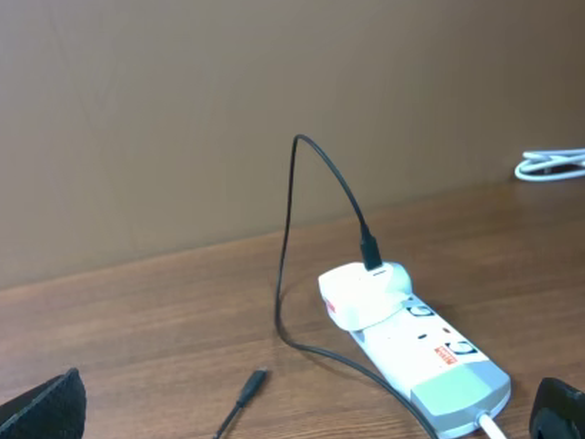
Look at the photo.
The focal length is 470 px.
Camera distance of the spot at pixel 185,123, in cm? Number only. 58.5
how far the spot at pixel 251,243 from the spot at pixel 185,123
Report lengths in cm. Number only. 17.5
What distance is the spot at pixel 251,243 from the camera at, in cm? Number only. 62.2
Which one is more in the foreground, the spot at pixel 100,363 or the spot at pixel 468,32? spot at pixel 100,363
